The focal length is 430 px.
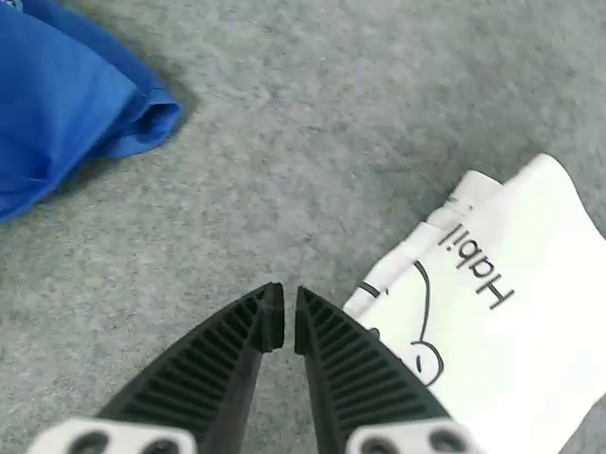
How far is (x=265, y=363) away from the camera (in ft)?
0.943

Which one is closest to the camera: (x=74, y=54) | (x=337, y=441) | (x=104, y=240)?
(x=337, y=441)

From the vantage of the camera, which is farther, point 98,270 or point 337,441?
point 98,270

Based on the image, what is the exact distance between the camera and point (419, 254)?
0.269 metres

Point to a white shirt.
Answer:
(492, 313)

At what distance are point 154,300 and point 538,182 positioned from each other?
24.9cm

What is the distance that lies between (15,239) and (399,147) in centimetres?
24.8

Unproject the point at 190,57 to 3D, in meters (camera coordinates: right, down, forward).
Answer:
(-0.075, -0.105, 0.264)

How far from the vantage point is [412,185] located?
0.293 meters

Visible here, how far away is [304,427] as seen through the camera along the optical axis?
296 millimetres

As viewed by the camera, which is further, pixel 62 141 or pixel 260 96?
pixel 260 96

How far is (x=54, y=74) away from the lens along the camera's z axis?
0.764ft

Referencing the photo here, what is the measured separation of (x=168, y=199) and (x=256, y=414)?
155 millimetres

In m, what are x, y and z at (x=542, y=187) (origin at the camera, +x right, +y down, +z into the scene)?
(0.140, -0.024, 0.261)

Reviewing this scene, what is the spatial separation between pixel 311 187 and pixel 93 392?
19.2 cm

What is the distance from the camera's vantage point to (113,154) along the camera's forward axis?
0.845 ft

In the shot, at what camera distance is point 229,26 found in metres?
0.267

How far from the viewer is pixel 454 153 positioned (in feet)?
0.968
